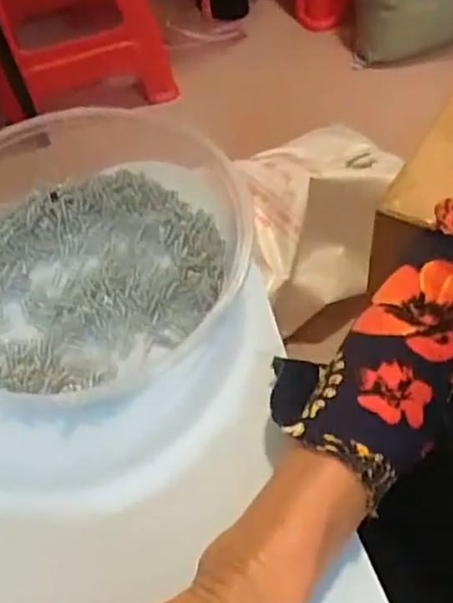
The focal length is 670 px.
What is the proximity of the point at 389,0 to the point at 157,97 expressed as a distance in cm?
58.7

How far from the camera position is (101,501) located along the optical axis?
307 millimetres

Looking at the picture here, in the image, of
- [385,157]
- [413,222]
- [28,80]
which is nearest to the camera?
[413,222]

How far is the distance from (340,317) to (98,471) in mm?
843

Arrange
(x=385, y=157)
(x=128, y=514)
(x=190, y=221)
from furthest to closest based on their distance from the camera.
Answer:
(x=385, y=157) → (x=190, y=221) → (x=128, y=514)

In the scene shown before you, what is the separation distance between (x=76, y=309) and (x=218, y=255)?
0.08 metres

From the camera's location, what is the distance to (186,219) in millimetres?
388

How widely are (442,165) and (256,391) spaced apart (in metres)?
0.53

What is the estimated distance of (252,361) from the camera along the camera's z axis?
13.34 inches

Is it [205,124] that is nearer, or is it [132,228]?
[132,228]

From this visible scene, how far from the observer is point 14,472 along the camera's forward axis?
1.045 ft

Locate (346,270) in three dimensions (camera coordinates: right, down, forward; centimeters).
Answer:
(20.4, -5.2, 113.4)

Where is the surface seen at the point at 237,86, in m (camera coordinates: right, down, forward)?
(0.029, -0.540, 1.709)

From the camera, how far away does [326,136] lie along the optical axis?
1.37m

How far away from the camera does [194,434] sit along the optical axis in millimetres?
322

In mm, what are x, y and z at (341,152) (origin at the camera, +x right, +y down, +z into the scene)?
(230, -299, 1352)

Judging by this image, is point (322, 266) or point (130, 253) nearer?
point (130, 253)

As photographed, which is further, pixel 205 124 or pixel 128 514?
pixel 205 124

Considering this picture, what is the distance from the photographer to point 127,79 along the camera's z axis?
164.2cm

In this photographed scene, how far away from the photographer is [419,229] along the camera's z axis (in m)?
0.73

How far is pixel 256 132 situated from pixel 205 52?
10.01 inches

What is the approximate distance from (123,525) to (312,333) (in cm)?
87.8

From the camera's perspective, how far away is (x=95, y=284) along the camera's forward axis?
0.37 m
